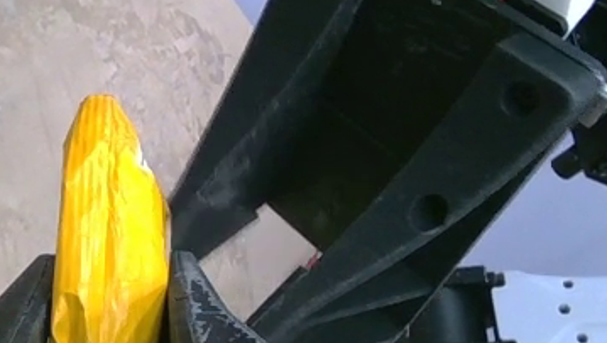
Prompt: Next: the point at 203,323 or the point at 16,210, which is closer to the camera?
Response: Closer: the point at 203,323

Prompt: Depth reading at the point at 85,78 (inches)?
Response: The point at 85,78 sits about 19.1 inches away.

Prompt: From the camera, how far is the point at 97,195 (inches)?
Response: Around 4.6 inches.

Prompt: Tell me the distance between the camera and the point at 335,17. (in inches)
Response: Somewhere near 7.4 inches.

